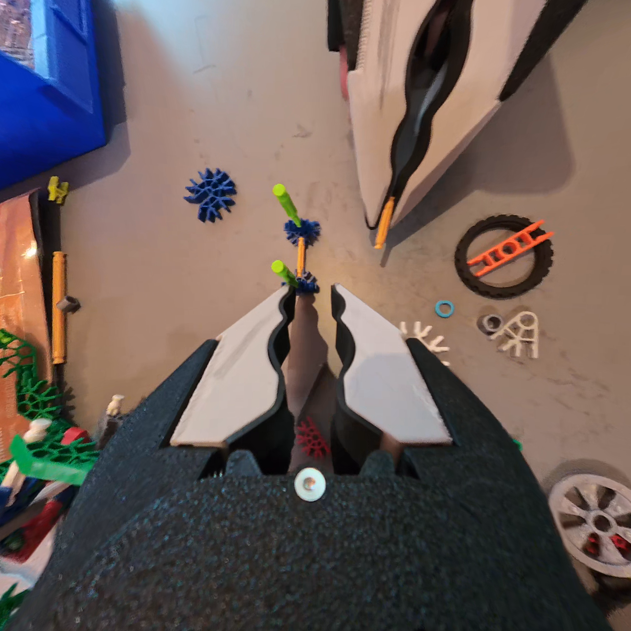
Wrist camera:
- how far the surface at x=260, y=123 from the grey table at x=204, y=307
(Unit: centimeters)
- 13.6 centimeters.
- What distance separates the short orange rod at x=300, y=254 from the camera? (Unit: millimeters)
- 164 millimeters.
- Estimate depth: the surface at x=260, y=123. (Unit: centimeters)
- 18.8 centimeters.
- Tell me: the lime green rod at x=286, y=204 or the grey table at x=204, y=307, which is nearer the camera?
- The lime green rod.
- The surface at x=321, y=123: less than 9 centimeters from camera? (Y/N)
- N.
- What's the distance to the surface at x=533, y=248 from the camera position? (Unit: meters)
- 0.143 meters.
